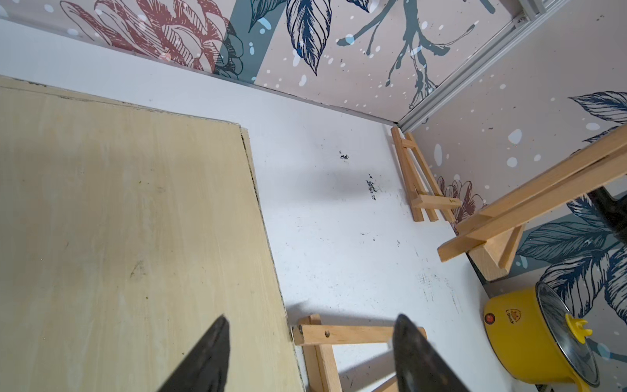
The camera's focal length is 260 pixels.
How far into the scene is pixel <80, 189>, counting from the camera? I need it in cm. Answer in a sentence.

The z-distance from the camera to pixel <80, 189> is 25.9 centimeters.

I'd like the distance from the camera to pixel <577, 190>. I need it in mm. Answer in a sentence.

From where the picture was taken, pixel <577, 190> is about 225 millimeters away.

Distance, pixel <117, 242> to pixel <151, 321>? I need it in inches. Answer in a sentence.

distance from pixel <117, 242> to pixel <151, 321> is roughly 3.1 inches

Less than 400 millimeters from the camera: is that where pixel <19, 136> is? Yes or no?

Yes

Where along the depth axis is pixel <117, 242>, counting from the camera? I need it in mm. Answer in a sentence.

Measured from the camera, pixel <117, 242> is 258 millimeters away.

